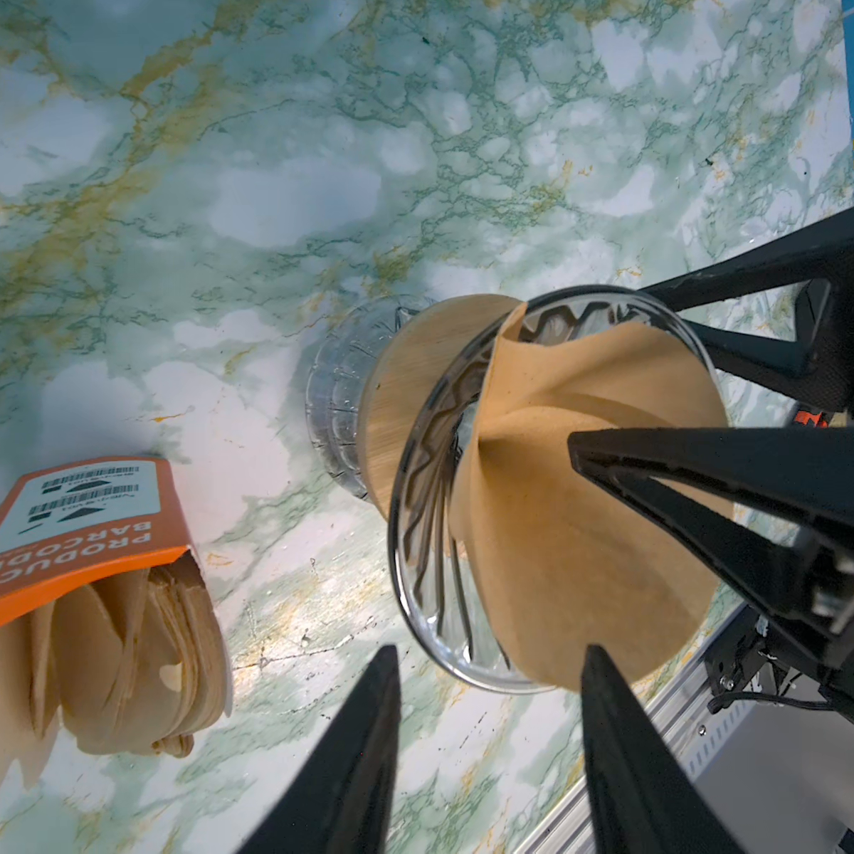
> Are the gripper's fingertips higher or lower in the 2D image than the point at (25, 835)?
higher
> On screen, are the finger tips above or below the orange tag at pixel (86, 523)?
below
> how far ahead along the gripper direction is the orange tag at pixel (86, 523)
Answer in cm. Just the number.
5.6
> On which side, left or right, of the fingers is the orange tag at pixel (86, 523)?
left
